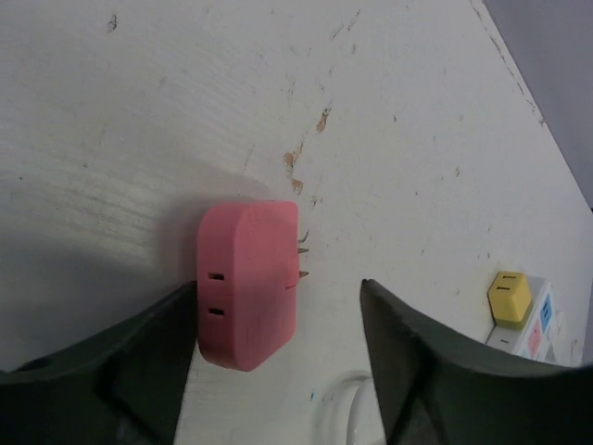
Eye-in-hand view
To line the yellow cube seen at [510, 294] up horizontally with the plug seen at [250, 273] in the image, which way should it not slide, left or right? -> Right.
Mirror the photo across its vertical centre line. From the yellow cube seen at [510, 294], which way is the plug now, left or right? -> Right.
Moving straight at a fixed speed, which of the yellow cube seen at [510, 294] or the plug would take the camera fewer seconds to touch? -> The plug.
